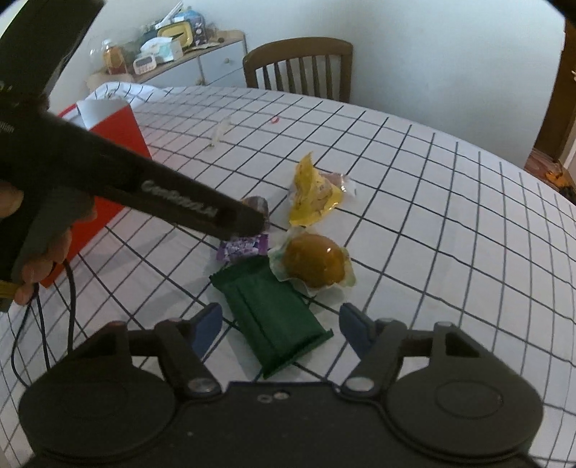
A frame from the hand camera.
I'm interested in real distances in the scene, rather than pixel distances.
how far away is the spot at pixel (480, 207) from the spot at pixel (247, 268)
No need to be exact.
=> about 26 cm
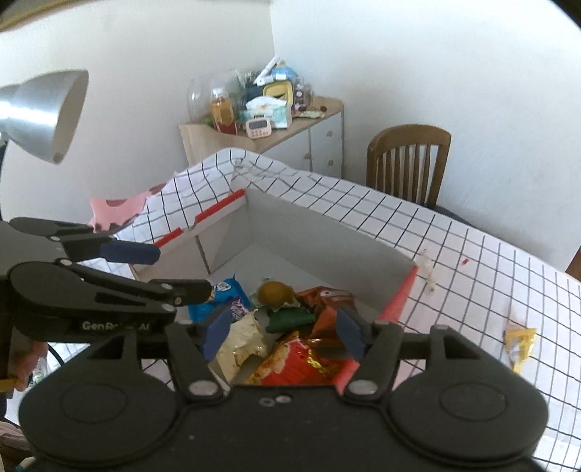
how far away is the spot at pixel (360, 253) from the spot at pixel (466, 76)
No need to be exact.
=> about 93 cm
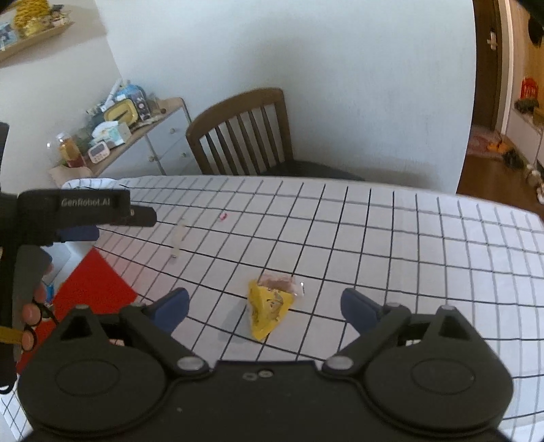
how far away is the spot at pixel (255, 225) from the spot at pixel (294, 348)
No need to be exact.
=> about 19 cm
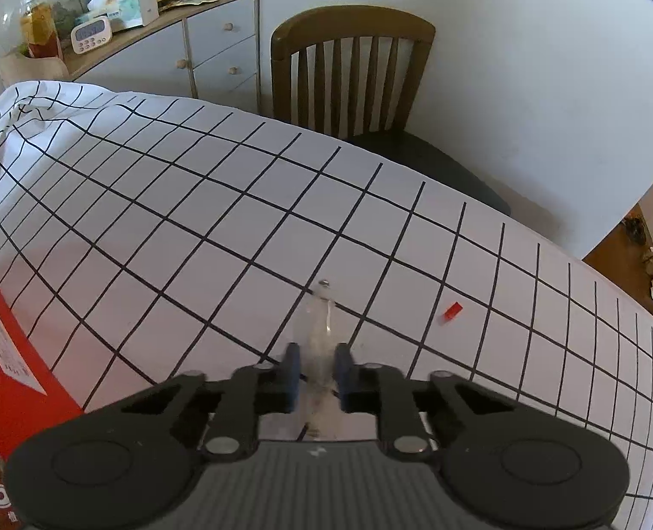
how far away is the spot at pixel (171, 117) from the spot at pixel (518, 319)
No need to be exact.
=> about 36 cm
